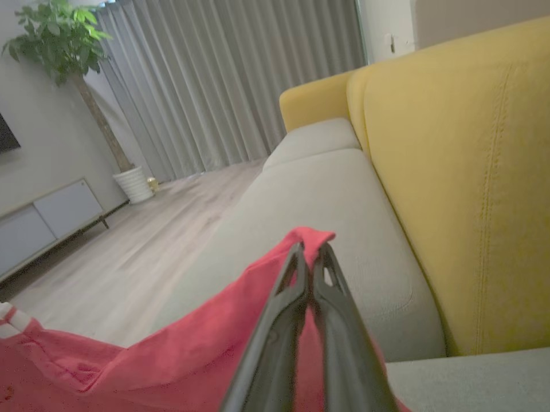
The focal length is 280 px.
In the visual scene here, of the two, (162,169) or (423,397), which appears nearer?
(423,397)

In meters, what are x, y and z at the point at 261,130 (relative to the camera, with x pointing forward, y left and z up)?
(3.698, 0.162, 0.949)

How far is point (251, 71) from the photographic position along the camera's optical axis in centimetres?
345.8

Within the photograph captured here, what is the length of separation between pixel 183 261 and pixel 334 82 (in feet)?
6.26

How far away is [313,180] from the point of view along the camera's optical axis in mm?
1027

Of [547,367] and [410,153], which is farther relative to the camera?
[410,153]

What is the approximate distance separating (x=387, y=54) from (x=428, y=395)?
7.247 ft

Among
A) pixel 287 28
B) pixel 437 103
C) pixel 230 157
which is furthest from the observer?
pixel 230 157

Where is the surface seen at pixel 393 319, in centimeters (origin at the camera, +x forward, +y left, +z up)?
(42.1, -19.0, -18.3)

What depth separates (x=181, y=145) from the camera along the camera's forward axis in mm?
3956

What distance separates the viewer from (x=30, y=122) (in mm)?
2705

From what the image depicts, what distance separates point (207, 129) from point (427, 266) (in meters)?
3.67

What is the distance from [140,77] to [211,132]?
3.360 ft

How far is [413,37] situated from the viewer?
4.524ft

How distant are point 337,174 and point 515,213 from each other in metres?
0.75

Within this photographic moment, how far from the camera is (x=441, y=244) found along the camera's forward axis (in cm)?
41.8

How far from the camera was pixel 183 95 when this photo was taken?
3710 millimetres

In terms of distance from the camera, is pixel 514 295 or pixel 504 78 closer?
pixel 504 78

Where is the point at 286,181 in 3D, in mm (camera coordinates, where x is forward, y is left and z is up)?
(1103, -46, 96)

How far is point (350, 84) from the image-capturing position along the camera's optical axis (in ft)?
6.10

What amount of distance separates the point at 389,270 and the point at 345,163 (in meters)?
0.71

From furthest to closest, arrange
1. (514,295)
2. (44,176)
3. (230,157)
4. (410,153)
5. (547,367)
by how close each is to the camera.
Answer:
1. (230,157)
2. (44,176)
3. (410,153)
4. (514,295)
5. (547,367)

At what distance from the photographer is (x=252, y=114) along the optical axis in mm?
3642
